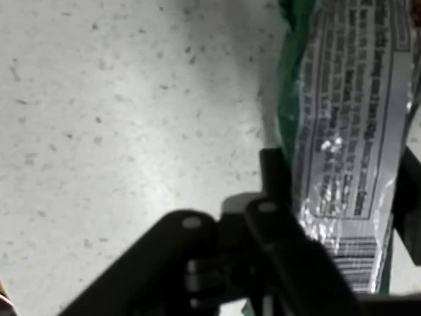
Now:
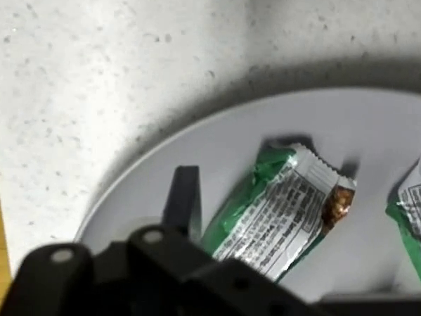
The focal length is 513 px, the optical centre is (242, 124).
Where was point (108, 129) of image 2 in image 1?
out of view
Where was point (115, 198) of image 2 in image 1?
out of view
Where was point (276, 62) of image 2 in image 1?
out of view
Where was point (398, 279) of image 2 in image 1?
out of view
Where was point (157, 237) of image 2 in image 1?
on the gripper
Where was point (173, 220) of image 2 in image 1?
on the gripper
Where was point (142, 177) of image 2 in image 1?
out of view
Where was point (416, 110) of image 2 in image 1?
out of view
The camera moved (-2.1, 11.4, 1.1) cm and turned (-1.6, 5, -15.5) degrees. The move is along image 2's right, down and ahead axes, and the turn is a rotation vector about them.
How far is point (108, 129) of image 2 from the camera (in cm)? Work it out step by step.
Same point in image 1: out of view, so can't triangulate
Estimated depth ≈ 22.9 cm
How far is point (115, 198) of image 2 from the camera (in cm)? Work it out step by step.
Same point in image 1: out of view, so can't triangulate
Estimated depth ≈ 22.9 cm
